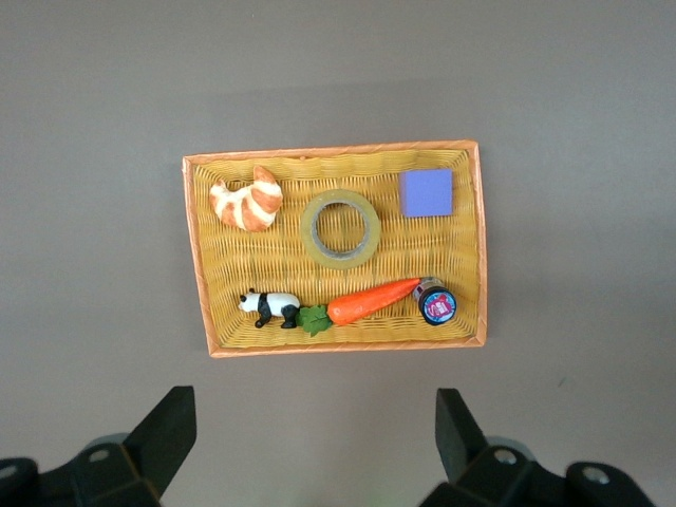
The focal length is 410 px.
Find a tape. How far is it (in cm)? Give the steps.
Pixel: (308, 229)
Endpoints: (340, 189), (340, 269)
Span in pixels = 269 - 189 = 80 px
True span ≈ 11.1 cm
Depth = focal length · true span / span in pixels = 410 · 11.1 / 80 = 56.9 cm
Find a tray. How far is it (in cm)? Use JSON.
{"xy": [227, 278], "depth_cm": 61.4}
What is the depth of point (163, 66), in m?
0.588
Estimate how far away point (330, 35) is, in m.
0.578
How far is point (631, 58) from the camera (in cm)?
57.5
